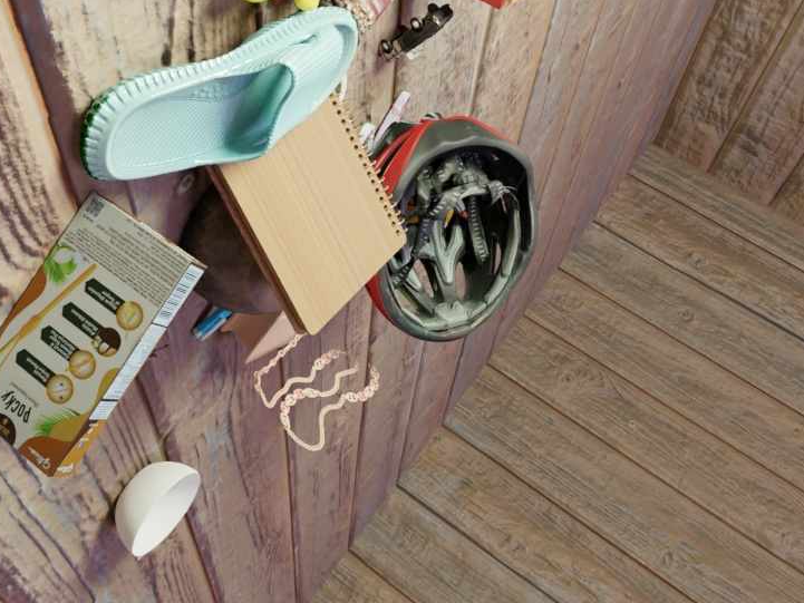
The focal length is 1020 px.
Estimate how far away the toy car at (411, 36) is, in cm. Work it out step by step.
Opposite edges: (382, 57), (449, 4)
Actual size ≈ 9.0 cm
Size in the image = √((449 − 382)² + (57 − 4)²) = 85 px
Depth = focal length × actual size ÷ size in the image = 1020 × 9.0 ÷ 85 = 108.0 cm
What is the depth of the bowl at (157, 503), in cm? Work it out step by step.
Opposite edges: (194, 468), (128, 551)
Actual size ≈ 12.1 cm
Size in the image = √((194 − 128)² + (551 − 468)²) = 106 px
Depth = focal length × actual size ÷ size in the image = 1020 × 12.1 ÷ 106 = 116.4 cm
